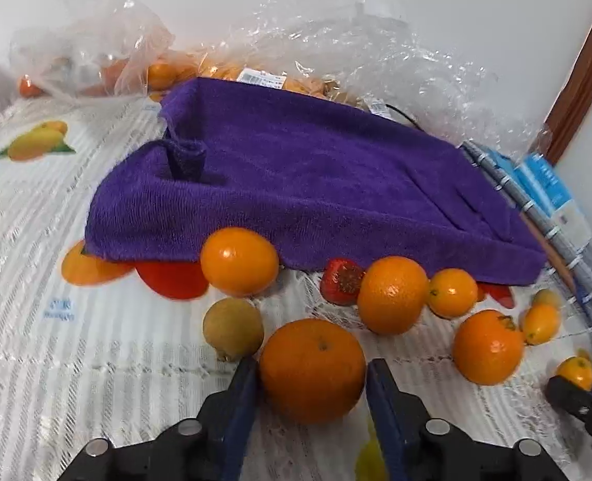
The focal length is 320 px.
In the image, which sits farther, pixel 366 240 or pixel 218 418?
pixel 366 240

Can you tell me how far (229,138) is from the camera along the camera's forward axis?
0.854 ft

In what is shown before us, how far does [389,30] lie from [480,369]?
484 millimetres

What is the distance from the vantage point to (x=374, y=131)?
34.3 cm

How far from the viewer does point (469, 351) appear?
5.64 inches

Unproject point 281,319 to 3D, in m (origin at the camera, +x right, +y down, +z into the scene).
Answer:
(-0.007, 0.037, 0.148)

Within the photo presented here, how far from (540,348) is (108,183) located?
1.023 ft

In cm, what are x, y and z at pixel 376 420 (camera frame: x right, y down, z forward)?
(2.5, 5.6, 8.6)

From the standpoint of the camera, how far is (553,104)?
0.511m

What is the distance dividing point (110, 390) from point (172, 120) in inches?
6.58

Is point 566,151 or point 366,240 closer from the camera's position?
point 366,240

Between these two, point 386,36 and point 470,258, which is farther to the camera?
point 386,36

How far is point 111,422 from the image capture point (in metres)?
0.089

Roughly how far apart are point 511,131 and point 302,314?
0.648 metres

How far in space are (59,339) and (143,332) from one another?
41mm

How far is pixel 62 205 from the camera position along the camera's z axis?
0.161m

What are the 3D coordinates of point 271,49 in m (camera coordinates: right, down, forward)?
(-0.036, -0.263, 0.380)

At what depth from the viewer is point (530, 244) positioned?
250 millimetres

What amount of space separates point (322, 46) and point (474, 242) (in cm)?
35.4

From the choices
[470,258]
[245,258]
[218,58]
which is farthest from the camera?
[218,58]

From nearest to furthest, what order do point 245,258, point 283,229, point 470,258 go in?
point 245,258 < point 283,229 < point 470,258

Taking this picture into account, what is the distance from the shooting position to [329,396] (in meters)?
0.096

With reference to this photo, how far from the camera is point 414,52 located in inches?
16.67
